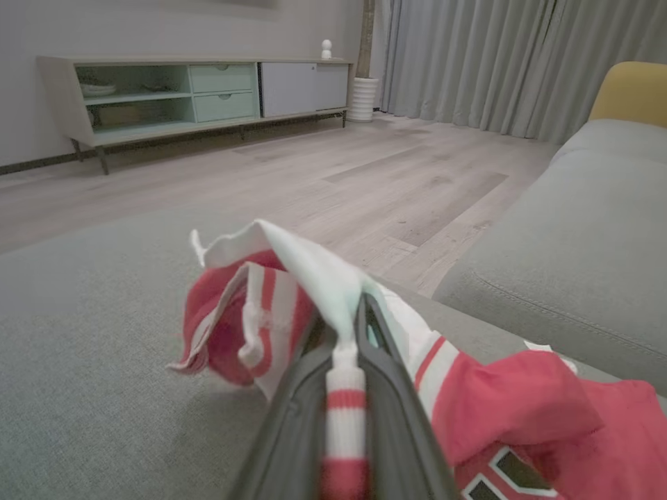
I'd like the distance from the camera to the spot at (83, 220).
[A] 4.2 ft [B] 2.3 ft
A
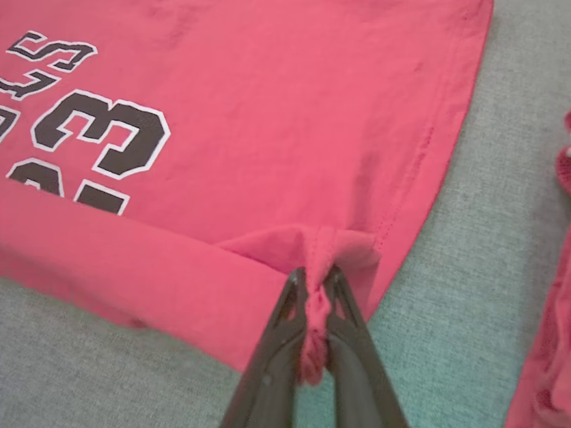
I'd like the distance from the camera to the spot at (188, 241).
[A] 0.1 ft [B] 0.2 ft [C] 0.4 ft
C
